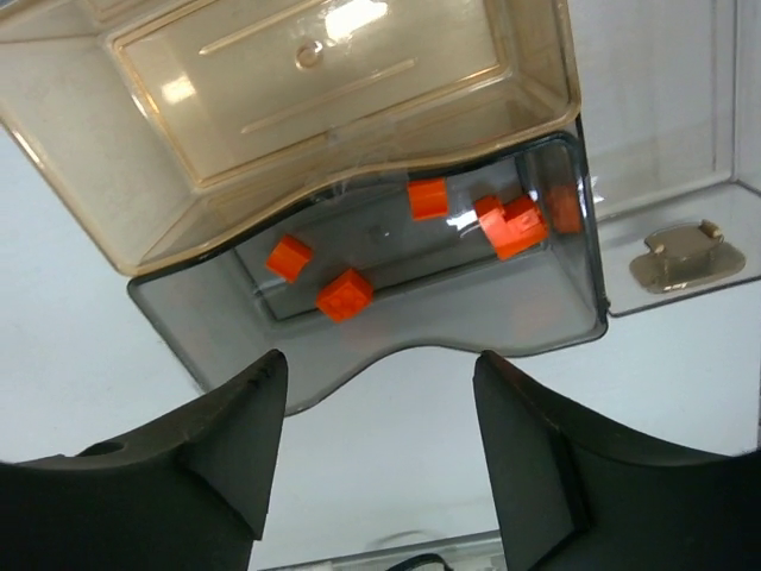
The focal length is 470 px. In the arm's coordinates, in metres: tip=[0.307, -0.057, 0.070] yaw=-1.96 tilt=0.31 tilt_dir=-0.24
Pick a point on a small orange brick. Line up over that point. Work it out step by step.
Small orange brick: at (429, 202)
Going straight down, the gripper lands at: (389, 243)
Gap right in the image ≈ 0.018 m
Gap up in the image ≈ 0.025 m
Image right, in the arm's axes = (cos(yaw), sin(yaw)) = (cos(-1.96), sin(-1.96)) = (-0.379, -0.925)
Image up, in the arm's axes = (-sin(yaw), cos(yaw)) = (0.925, -0.379)
Move = gap right × image right + gap up × image up = 0.018 × (-0.379, -0.925) + 0.025 × (0.925, -0.379) = (0.016, -0.026) m
New position = tip + move = (0.307, -0.057) + (0.016, -0.026) = (0.323, -0.083) m
Length of the move = √(0.016² + (-0.026)²) = 0.031 m
Lined up already (within 0.02 m)? 0.031 ≥ 0.02, so no
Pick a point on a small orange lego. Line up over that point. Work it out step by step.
Small orange lego: at (347, 296)
Going straight down, the gripper lands at: (389, 243)
Gap right in the image ≈ -0.020 m
Gap up in the image ≈ -0.021 m
Image right, in the arm's axes = (cos(yaw), sin(yaw)) = (cos(-1.96), sin(-1.96)) = (-0.379, -0.925)
Image up, in the arm's axes = (-sin(yaw), cos(yaw)) = (0.925, -0.379)
Move = gap right × image right + gap up × image up = -0.020 × (-0.379, -0.925) + (-0.021) × (0.925, -0.379) = (-0.012, 0.026) m
New position = tip + move = (0.307, -0.057) + (-0.012, 0.026) = (0.295, -0.031) m
Length of the move = √((-0.012)² + 0.026²) = 0.029 m
Lined up already (within 0.02 m)? 0.029 ≥ 0.02, so no
